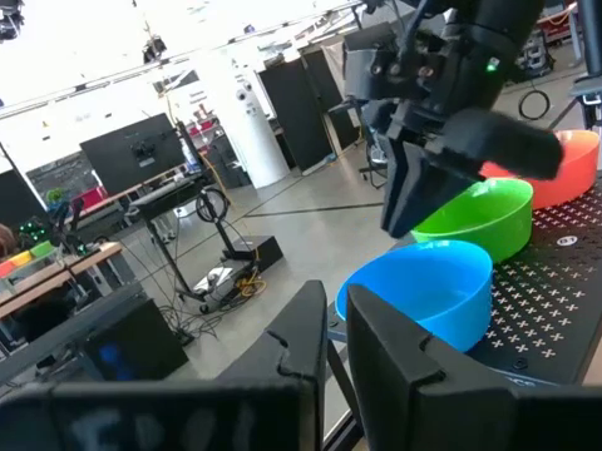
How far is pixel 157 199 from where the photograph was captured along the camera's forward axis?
3066mm

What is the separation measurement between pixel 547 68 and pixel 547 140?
17.859 feet

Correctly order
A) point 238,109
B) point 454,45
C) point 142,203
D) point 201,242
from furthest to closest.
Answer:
point 238,109
point 201,242
point 142,203
point 454,45

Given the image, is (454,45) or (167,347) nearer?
(454,45)

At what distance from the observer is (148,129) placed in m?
2.952

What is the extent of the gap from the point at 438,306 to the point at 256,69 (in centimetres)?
540.0

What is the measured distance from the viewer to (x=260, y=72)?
520.8 centimetres

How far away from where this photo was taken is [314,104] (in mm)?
5468

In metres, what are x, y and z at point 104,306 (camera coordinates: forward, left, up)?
(2.552, 1.243, -0.513)

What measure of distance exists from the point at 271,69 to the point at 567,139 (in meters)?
5.196

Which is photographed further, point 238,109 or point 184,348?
point 238,109

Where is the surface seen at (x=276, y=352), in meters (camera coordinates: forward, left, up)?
(0.068, 0.004, -0.021)

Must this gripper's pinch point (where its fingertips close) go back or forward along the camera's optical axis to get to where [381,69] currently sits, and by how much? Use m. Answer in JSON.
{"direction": "forward", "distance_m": 0.149}

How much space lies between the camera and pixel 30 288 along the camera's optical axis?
7.749 feet

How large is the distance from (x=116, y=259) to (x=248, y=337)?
1.114 m

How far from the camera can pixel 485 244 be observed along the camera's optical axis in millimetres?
348

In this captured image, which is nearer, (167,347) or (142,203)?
(167,347)

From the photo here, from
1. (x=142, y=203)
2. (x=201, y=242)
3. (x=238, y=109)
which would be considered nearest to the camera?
(x=142, y=203)

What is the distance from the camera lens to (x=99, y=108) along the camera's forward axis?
447.2 centimetres

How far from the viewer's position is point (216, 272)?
338.7 cm

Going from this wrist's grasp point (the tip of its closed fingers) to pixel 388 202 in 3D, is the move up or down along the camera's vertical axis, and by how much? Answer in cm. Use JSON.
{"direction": "up", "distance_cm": 3.9}

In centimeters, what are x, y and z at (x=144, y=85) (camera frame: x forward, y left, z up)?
(474.8, 183.1, 163.7)

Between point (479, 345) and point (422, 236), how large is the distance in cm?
11.8

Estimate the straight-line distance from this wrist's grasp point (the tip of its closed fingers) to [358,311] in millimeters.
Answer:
21

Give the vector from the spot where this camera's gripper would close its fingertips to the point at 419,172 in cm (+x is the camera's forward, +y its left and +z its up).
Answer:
(18.1, -7.4, 5.8)

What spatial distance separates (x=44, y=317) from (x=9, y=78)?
8.393ft

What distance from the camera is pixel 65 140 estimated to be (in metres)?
4.227
